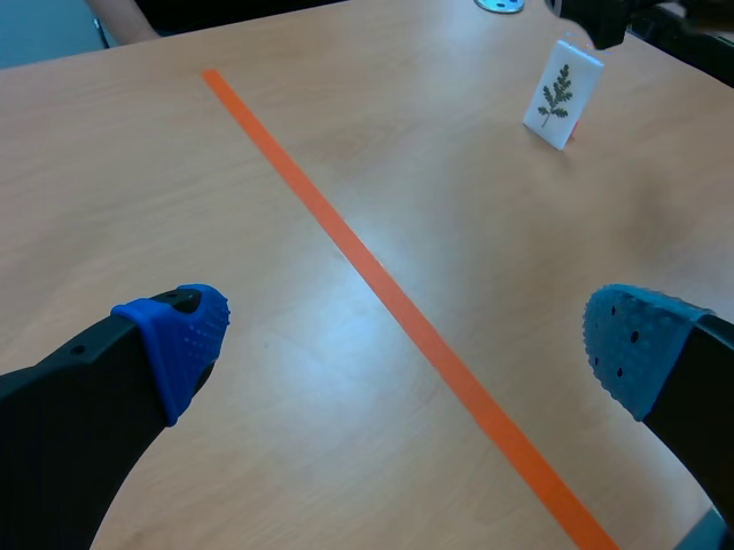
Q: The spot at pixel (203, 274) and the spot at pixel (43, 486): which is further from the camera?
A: I'd go with the spot at pixel (203, 274).
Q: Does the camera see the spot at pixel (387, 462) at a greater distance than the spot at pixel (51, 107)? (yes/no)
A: no
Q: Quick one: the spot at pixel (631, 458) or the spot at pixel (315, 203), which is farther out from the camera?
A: The more distant is the spot at pixel (315, 203).
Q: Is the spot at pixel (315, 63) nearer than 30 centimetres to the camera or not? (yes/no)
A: no
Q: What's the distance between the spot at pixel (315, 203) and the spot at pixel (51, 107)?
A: Close to 28.8 centimetres.
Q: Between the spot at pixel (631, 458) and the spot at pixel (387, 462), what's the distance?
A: Around 15.7 centimetres.
